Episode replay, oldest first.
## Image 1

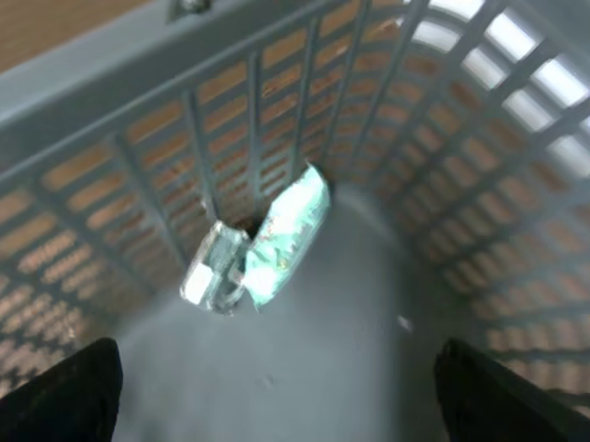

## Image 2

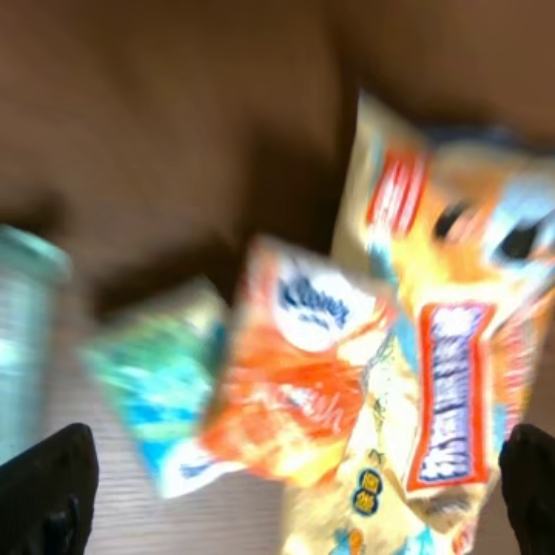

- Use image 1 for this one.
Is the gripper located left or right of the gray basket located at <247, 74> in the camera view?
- right
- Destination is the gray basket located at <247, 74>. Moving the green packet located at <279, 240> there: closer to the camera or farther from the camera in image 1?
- closer
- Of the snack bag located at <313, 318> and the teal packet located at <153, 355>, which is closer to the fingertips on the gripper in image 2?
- the snack bag
